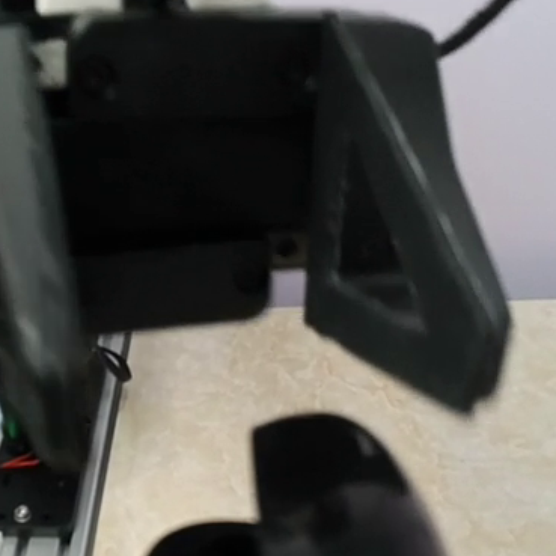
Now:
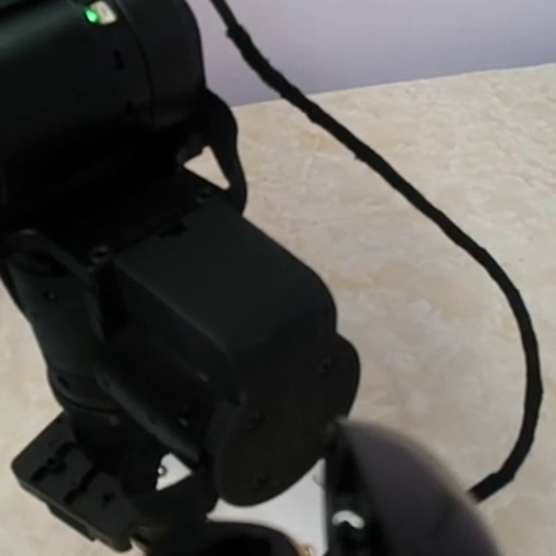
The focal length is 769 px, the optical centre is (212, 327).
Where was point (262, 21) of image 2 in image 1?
hidden
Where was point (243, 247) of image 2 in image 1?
moved
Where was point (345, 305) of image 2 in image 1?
out of view
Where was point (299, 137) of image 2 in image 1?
hidden
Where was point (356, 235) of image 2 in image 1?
[502, 483]
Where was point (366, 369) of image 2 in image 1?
out of view
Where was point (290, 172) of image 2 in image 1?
hidden
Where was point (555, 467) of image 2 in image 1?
out of view
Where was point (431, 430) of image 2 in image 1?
out of view
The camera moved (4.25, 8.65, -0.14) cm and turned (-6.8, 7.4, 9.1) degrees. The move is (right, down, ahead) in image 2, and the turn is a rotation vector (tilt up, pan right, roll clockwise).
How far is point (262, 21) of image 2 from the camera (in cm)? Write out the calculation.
Match in image 1: hidden, so can't triangulate
Depth: about 72.9 cm
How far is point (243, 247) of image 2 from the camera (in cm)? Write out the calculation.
Match in image 1: it moved, so can't triangulate
Depth: about 20.0 cm
